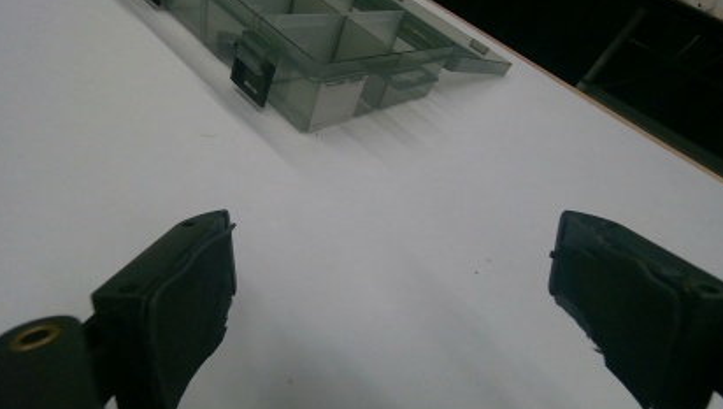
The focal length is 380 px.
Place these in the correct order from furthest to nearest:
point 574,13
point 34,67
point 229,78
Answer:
point 574,13 → point 229,78 → point 34,67

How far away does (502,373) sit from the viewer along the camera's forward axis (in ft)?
0.481

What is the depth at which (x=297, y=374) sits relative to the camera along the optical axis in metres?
0.121

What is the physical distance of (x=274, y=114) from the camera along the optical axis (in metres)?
0.210

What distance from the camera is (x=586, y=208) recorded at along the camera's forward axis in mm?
257

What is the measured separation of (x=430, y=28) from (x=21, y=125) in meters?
0.235

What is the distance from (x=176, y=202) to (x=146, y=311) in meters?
0.102

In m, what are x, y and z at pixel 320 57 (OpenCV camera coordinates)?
(-0.026, -0.094, 0.243)

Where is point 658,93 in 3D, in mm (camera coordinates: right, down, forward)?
(1160, -432, 1478)

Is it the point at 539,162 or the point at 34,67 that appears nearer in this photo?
the point at 34,67

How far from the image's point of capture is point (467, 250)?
0.187 m

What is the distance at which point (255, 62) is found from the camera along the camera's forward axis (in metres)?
0.192

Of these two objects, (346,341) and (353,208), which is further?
(353,208)

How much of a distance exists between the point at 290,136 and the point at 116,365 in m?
0.155

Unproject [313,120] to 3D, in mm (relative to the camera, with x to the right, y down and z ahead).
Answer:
(-25, -44, 201)

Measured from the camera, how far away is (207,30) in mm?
226

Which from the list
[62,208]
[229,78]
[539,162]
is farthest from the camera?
[539,162]

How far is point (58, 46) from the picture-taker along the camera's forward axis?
19.3cm

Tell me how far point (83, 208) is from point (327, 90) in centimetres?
11.5

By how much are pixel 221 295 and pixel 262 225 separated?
7.3 centimetres

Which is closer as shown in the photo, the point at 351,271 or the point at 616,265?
the point at 616,265

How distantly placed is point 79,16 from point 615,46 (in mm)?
1699

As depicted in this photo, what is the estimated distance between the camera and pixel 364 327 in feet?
0.460
